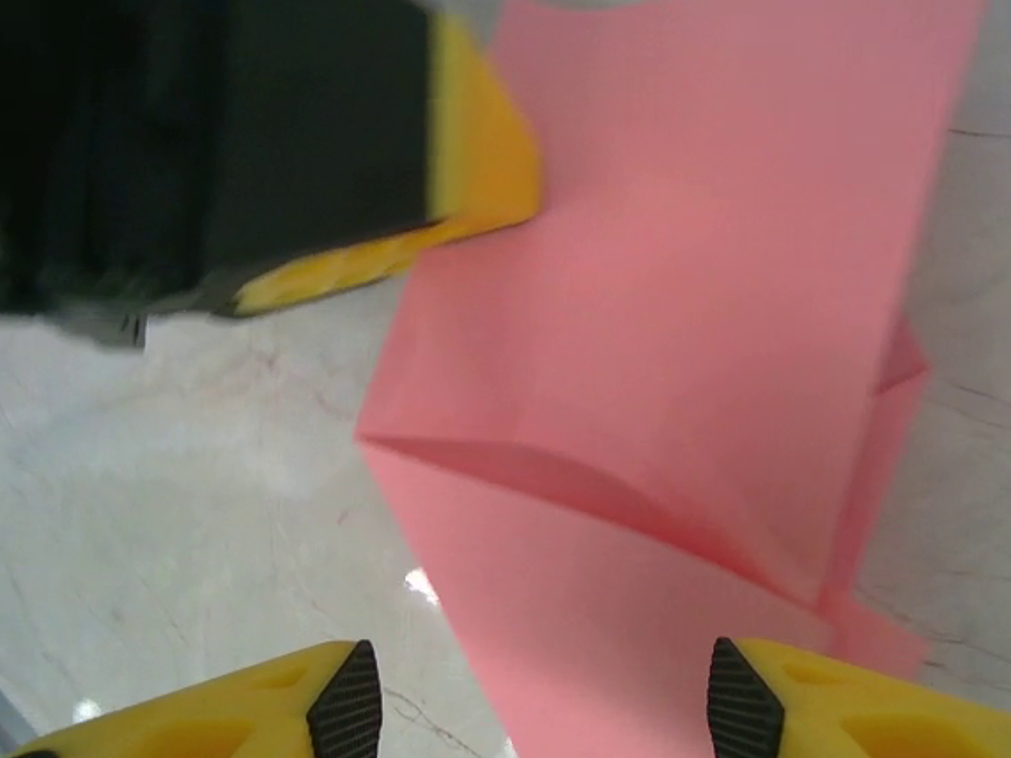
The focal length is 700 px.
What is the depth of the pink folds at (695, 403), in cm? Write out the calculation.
Actual size: about 10.6 cm
Opposite edges: (376, 373), (908, 423)
Size in the image = sqrt((908 - 376)^2 + (423 - 373)^2) = 534 px
Depth = focal length * actual size / size in the image = 700 * 10.6 / 534 = 13.9 cm
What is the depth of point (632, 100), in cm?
14.2
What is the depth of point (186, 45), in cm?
10.1
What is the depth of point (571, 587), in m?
0.13
